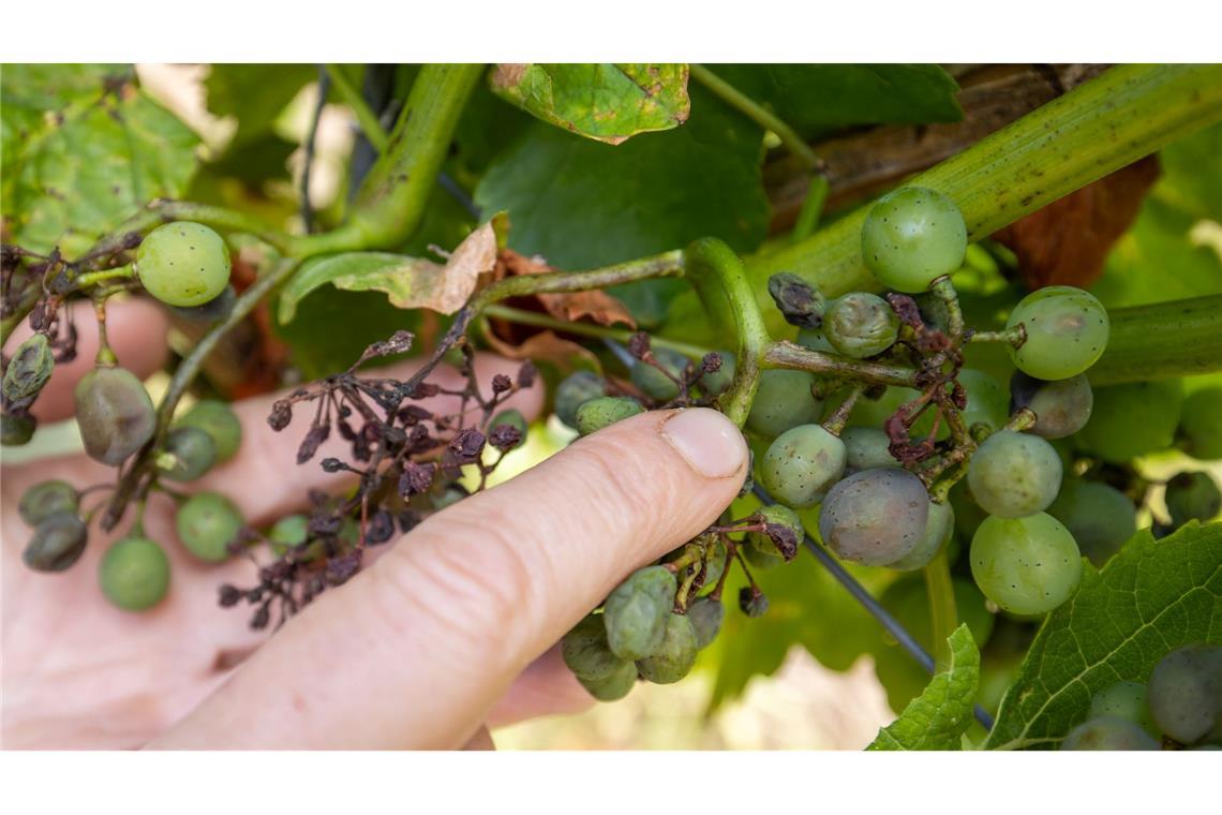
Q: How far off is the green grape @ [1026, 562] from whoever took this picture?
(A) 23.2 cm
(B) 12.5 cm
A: A
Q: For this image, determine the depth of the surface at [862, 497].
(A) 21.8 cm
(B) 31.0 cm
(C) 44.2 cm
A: A
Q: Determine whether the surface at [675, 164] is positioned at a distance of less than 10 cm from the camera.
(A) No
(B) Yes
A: A
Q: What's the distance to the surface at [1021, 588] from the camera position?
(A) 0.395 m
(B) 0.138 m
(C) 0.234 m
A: C
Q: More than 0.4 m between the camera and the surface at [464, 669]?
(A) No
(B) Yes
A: A
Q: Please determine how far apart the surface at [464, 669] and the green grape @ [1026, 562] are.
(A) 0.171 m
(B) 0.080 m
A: B
